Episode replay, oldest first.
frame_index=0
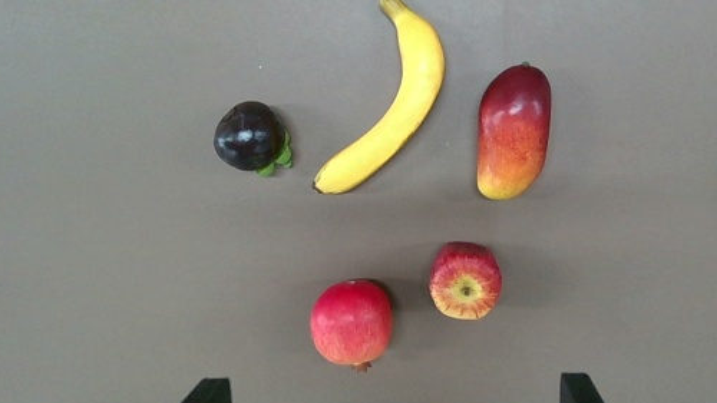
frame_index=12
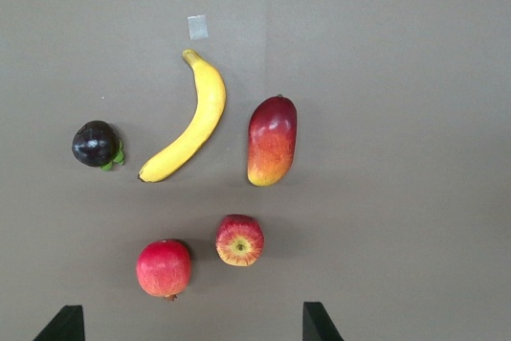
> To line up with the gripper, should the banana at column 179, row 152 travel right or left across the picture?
right
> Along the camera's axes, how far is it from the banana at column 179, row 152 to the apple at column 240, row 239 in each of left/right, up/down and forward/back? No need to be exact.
right 82 millimetres, down 116 millimetres, back 3 millimetres
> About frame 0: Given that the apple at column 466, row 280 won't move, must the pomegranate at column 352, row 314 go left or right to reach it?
right
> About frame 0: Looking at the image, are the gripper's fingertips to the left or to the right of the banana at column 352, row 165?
right
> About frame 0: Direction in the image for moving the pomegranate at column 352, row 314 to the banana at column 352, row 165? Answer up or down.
up
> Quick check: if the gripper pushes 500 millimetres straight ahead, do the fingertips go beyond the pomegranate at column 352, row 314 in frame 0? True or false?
true
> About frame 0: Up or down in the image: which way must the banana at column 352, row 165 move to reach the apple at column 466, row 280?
down
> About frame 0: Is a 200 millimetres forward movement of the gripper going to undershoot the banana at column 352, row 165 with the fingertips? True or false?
true
